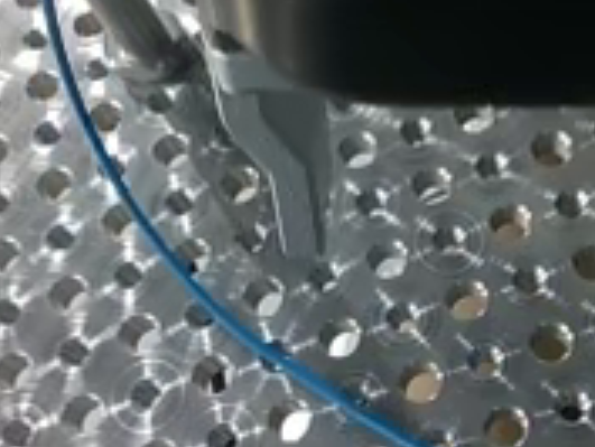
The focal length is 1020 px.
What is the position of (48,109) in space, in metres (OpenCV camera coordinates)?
(-0.060, -0.028, 0.260)

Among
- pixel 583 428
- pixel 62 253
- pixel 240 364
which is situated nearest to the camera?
pixel 583 428

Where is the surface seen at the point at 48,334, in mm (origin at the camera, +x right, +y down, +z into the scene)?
(-55, 25, 237)

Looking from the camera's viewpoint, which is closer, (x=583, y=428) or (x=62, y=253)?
(x=583, y=428)

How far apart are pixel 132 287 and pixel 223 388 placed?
0.033 metres

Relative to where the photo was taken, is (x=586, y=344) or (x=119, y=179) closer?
(x=586, y=344)

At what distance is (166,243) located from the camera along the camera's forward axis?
23.9 centimetres

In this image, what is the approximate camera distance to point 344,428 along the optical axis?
213 millimetres

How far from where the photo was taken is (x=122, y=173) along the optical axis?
0.817ft

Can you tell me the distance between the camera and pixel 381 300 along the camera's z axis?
0.222 m

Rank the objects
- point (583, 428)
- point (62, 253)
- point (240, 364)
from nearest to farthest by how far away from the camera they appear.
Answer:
point (583, 428) → point (240, 364) → point (62, 253)

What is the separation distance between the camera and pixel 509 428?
0.682ft

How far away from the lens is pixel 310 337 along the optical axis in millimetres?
223

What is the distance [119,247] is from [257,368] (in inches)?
1.77

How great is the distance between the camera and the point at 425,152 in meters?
0.233

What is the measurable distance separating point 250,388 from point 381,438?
0.031 meters

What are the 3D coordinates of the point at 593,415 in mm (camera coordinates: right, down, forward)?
(59, 39, 202)

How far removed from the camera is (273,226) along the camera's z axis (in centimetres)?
23.5

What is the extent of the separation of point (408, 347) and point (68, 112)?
0.342ft

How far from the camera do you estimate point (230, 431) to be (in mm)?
219

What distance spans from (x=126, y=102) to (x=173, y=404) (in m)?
0.077
